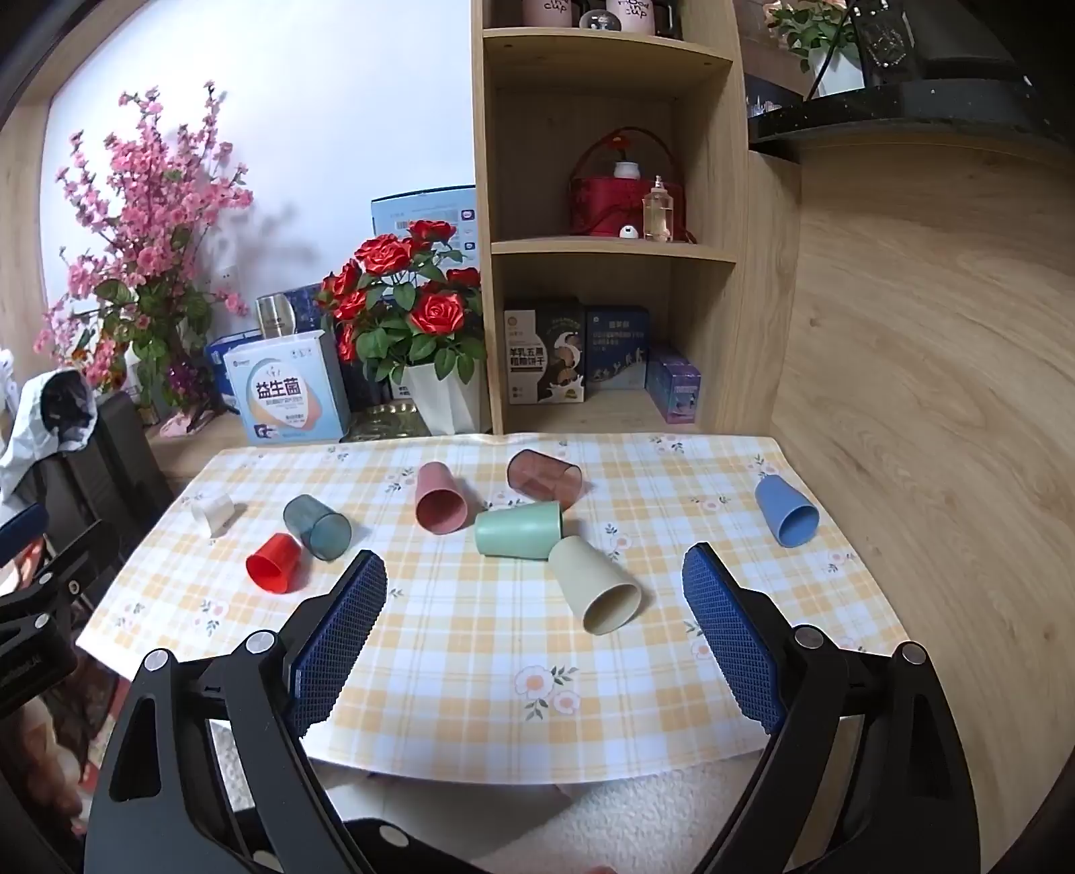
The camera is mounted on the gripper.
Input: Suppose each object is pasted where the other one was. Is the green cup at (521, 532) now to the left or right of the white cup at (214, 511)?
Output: left
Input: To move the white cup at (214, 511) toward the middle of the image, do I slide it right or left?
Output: right
